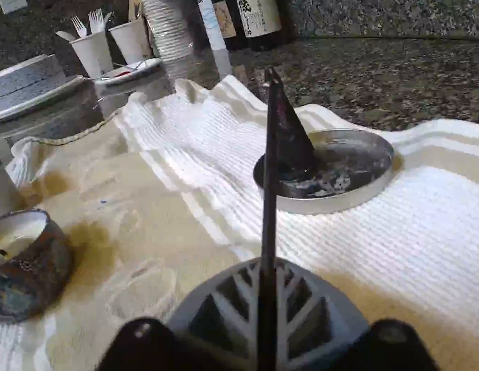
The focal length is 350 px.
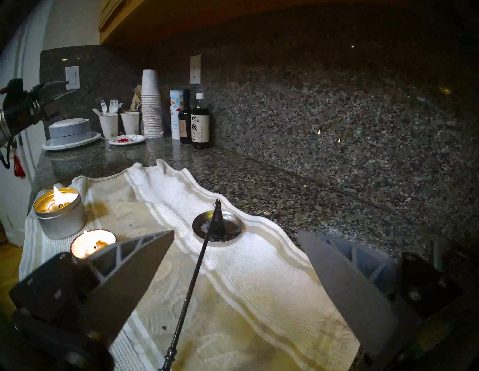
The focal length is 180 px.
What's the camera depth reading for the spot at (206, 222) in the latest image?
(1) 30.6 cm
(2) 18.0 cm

(1) 30.6 cm

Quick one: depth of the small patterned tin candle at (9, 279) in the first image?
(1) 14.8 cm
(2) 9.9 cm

(1) 14.8 cm

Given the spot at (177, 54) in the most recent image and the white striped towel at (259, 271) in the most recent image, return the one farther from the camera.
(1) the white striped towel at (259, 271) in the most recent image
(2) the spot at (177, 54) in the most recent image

(2) the spot at (177, 54) in the most recent image

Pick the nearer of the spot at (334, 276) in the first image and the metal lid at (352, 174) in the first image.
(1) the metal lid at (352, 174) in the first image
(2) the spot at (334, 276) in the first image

(2) the spot at (334, 276) in the first image

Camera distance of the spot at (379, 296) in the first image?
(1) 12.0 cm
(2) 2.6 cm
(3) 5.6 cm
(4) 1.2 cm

(1) 12.0 cm

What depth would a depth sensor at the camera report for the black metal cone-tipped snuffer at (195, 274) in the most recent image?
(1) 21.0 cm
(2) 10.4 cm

(1) 21.0 cm

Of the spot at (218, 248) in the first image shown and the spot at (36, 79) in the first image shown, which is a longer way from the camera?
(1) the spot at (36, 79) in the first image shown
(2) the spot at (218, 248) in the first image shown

(1) the spot at (36, 79) in the first image shown

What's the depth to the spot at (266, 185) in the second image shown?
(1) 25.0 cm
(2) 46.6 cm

(2) 46.6 cm

